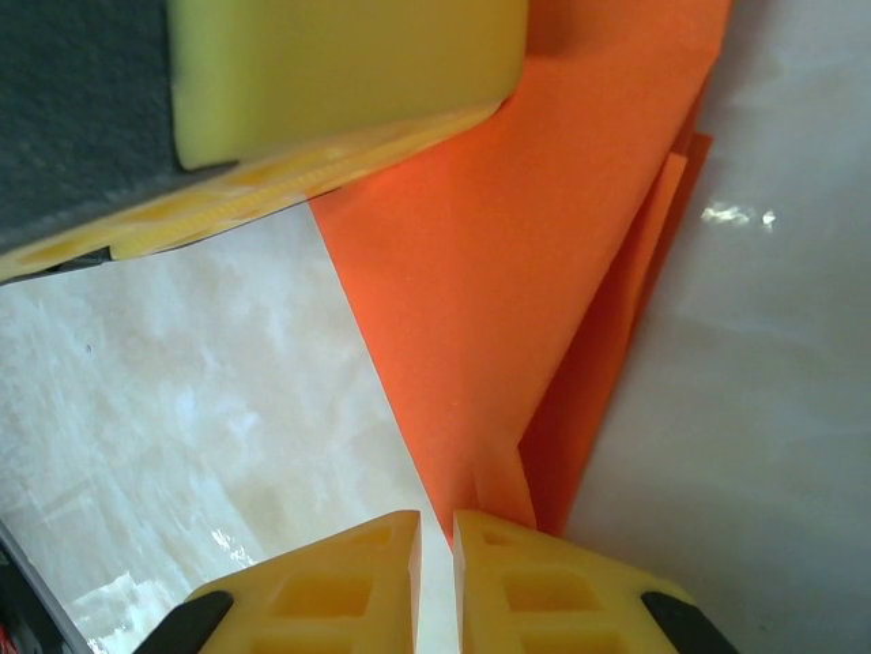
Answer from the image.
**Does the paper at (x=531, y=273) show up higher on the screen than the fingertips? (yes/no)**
Yes

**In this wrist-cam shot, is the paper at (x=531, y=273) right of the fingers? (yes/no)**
Yes

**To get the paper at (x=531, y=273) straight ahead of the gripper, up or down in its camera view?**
Up

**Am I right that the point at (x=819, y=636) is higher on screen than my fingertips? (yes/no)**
No

